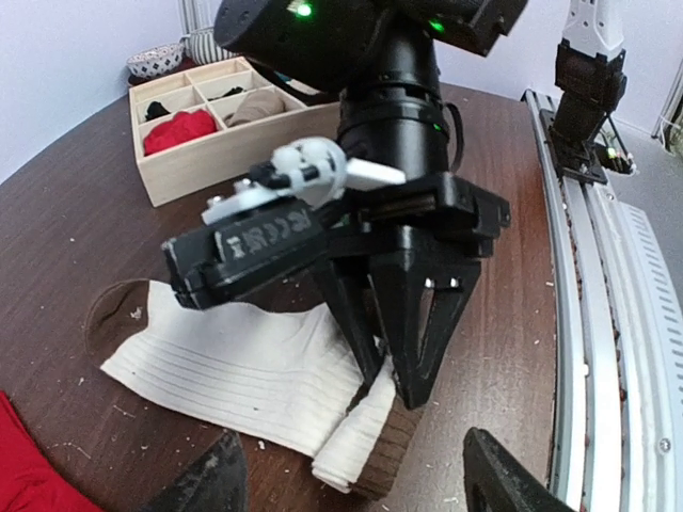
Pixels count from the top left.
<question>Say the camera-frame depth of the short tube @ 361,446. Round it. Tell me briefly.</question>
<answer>The depth at the short tube @ 361,446 is 0.14 m.</answer>
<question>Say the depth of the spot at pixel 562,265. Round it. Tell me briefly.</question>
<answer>The depth at the spot at pixel 562,265 is 0.26 m.</answer>
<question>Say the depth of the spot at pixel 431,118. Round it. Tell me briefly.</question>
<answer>The depth at the spot at pixel 431,118 is 0.16 m.</answer>
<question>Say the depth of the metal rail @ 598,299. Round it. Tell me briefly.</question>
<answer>The depth at the metal rail @ 598,299 is 0.23 m.</answer>
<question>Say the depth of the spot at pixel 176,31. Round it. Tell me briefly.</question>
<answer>The depth at the spot at pixel 176,31 is 0.62 m.</answer>
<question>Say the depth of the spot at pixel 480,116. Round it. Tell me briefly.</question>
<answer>The depth at the spot at pixel 480,116 is 0.45 m.</answer>
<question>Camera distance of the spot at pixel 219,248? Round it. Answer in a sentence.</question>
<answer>Relative to the camera, the spot at pixel 219,248 sits at a depth of 0.10 m.</answer>
